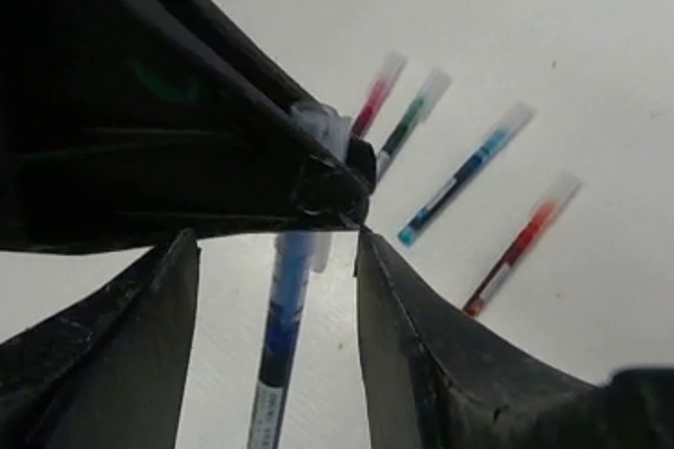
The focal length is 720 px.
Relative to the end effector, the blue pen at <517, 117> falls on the right.
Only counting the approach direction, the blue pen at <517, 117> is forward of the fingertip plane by twenty-nine centimetres.
